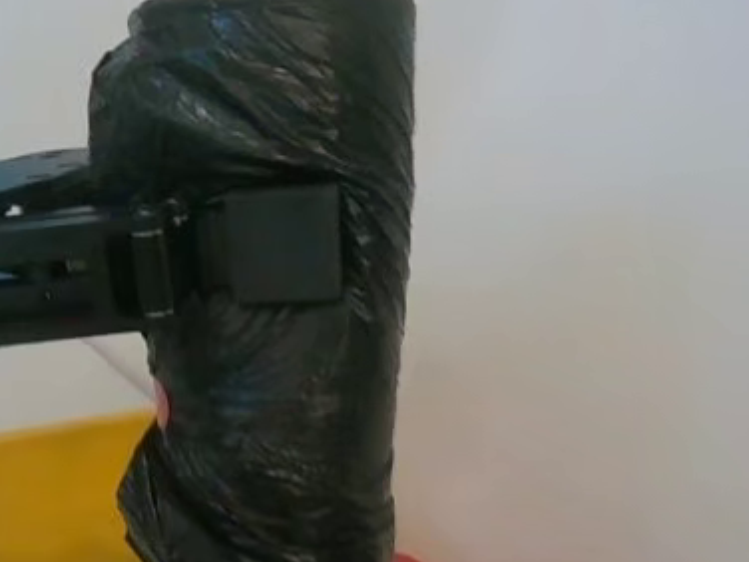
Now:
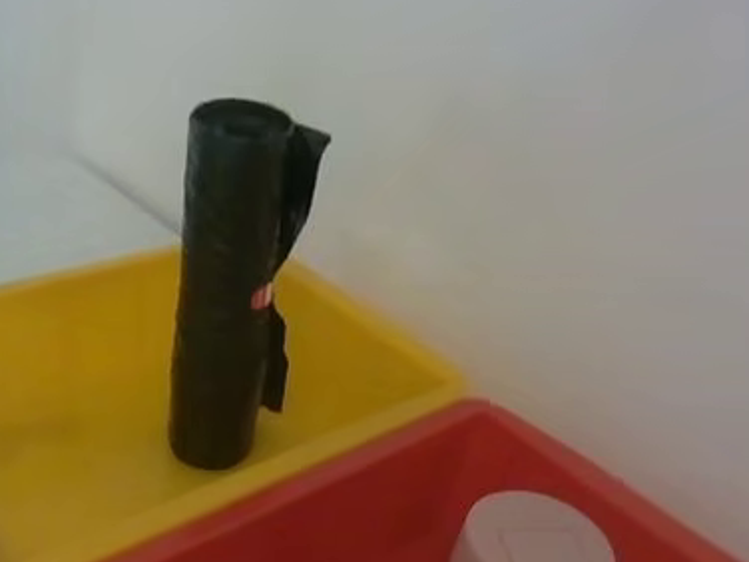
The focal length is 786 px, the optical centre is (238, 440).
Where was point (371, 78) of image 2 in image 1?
hidden
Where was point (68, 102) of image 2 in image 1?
hidden
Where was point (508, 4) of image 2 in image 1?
[433, 270]
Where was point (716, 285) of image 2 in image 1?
[567, 486]
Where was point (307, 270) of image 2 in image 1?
hidden
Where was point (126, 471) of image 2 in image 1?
out of view
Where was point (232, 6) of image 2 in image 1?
hidden
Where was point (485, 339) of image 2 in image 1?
[398, 503]
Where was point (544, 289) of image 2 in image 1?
[446, 472]
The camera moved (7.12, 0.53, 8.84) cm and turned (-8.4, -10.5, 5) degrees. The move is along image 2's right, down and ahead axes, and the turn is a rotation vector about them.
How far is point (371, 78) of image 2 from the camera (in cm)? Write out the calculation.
In image 1: hidden, so can't triangulate
Depth by eye ~ 40.3 cm
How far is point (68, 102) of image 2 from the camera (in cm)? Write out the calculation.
In image 1: hidden, so can't triangulate
Depth by eye ~ 65.8 cm
